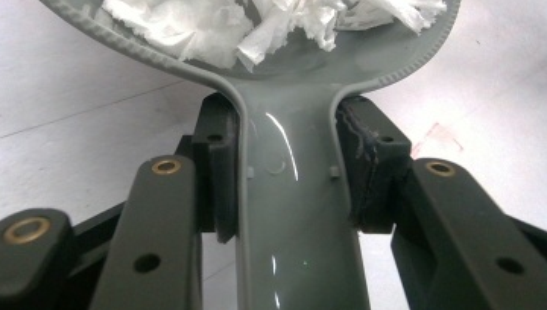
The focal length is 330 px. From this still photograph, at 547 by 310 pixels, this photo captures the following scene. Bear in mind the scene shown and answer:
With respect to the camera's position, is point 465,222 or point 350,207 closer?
point 465,222

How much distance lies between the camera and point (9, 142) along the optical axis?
131 millimetres

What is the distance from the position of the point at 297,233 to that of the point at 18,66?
14.9 cm

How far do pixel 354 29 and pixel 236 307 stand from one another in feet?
0.388

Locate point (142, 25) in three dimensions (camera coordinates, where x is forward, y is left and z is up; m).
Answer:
(0.096, 0.039, 0.039)

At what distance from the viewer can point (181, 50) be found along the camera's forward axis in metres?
0.100

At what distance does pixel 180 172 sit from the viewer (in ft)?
0.235

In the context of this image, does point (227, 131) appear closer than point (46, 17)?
Yes

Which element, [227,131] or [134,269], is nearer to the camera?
[134,269]

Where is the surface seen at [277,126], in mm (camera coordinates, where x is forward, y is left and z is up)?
(92, -1, 8)

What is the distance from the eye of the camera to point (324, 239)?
0.081 metres

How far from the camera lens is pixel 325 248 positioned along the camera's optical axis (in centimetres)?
8.0

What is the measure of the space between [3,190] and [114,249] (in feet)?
0.351

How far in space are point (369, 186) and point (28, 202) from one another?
0.128 metres

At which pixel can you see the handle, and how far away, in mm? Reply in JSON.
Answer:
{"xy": [290, 195], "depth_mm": 85}

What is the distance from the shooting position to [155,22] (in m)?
0.099

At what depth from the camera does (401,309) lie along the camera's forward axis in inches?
6.23

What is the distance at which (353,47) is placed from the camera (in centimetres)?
11.5
